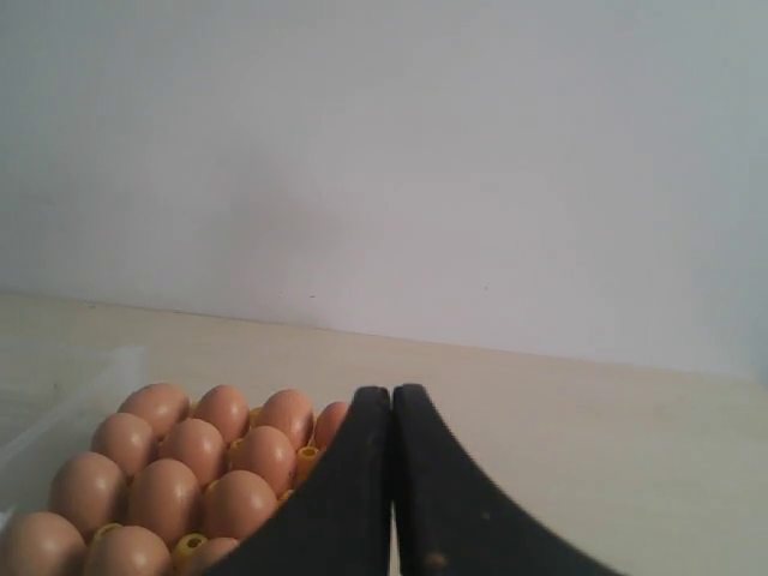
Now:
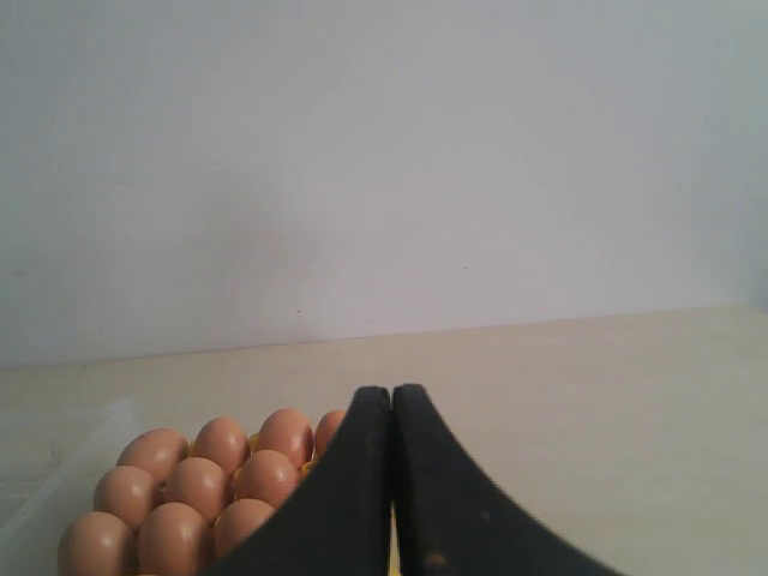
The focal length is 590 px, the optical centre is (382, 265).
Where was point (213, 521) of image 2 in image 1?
[206, 485]
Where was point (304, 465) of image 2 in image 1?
[302, 448]
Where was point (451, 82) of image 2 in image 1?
[511, 100]
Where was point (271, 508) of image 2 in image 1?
[267, 485]
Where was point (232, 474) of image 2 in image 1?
[230, 443]
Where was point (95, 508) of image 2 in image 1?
[92, 449]
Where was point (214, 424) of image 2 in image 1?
[218, 390]
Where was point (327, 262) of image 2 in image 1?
[351, 253]
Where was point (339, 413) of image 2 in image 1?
[341, 406]
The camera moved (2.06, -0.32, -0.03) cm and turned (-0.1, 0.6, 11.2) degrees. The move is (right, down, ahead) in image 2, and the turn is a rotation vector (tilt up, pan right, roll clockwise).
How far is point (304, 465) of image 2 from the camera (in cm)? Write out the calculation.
In image 1: (302, 448)
Lens distortion: small
Without the rotation = (302, 448) rotated by (0.1, -0.6, -11.2) degrees = (333, 460)
Shift in x = 333 - 304 = 29 px
Pixels from centre = 333 - 382 = -49 px
Depth = (focal length · move right - pixels from centre · move ahead) / shift = (590 · 2.06 - (-49) · (-0.03)) / 29 = (1215.4 - 1.47) / 29 = 1213.93 / 29 = 41.9 cm
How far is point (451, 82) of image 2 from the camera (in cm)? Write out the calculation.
In image 1: (511, 100)
Lens distortion: small
Without the rotation = (511, 100) rotated by (0.1, -0.6, -11.2) degrees = (470, 78)
Shift in x = 470 - 451 = 19 px
Pixels from centre = 470 - 382 = 88 px
Depth = (focal length · move right - pixels from centre · move ahead) / shift = (590 · 2.06 - 88 · (-0.03)) / 19 = (1215.4 - (-2.64)) / 19 = 1218.04 / 19 = 64.1 cm
